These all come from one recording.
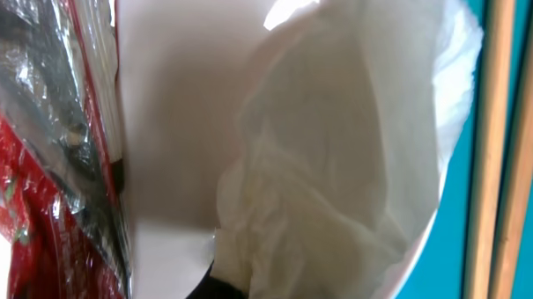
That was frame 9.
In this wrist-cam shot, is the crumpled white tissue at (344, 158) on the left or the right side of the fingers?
In this image, the crumpled white tissue at (344, 158) sits on the gripper's right.

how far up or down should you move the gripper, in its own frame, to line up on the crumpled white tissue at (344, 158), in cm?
The gripper's vertical error to the crumpled white tissue at (344, 158), expressed in its own frame, is 2.3 centimeters up.

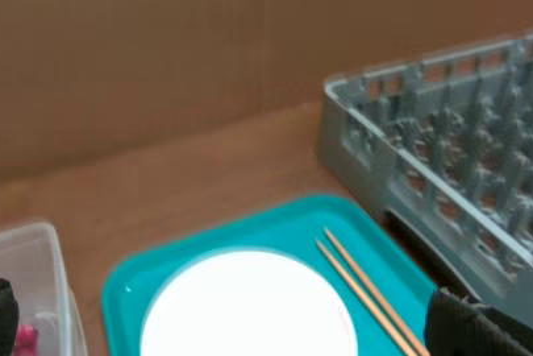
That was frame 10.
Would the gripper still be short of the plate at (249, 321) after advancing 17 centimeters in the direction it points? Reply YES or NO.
YES.

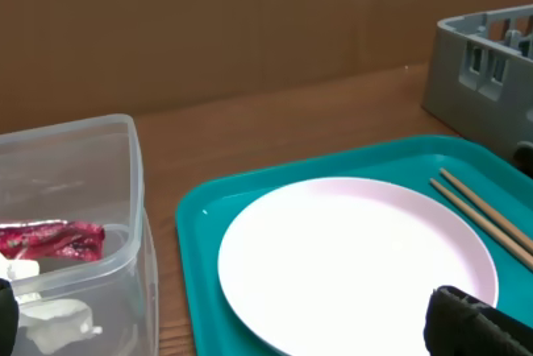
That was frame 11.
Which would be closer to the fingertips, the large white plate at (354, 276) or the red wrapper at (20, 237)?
Weighing the large white plate at (354, 276) against the red wrapper at (20, 237), the one closer to the hand is the large white plate.

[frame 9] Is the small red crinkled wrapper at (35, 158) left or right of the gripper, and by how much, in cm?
In the left-right direction, the small red crinkled wrapper at (35, 158) is displaced from the claw by 7.3 centimeters left.

